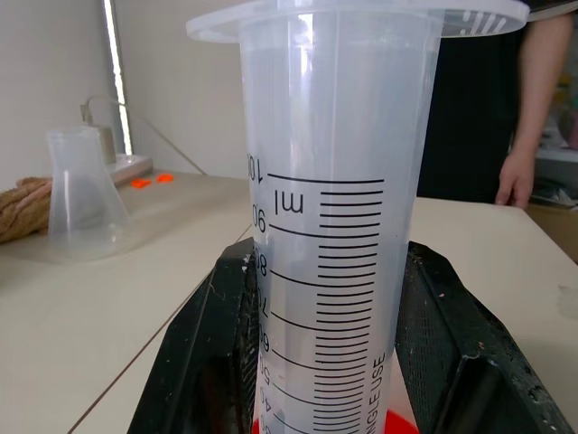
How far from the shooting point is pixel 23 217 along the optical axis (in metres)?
0.407

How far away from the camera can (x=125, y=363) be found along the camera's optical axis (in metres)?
0.253

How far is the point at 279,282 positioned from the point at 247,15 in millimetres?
52

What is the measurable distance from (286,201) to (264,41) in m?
0.030

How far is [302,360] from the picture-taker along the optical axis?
0.265 feet

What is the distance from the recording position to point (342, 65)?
0.061 metres

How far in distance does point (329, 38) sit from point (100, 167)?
390 millimetres

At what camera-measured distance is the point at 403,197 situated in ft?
0.229

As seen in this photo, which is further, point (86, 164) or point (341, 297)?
point (86, 164)

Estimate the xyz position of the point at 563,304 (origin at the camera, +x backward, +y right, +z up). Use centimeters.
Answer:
(-33.7, 26.4, -8.0)

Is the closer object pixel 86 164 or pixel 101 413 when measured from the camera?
pixel 101 413

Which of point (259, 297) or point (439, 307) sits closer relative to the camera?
point (439, 307)

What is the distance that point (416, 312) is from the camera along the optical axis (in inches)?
2.86

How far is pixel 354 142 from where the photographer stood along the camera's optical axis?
6.4 centimetres

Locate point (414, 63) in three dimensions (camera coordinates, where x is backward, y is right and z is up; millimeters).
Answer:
(-63, 23, 28)

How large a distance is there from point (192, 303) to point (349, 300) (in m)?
0.031

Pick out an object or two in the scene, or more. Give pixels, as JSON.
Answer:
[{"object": "colourless clear cup", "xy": [82, 193]}]

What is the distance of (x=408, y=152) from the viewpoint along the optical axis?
6.7 centimetres
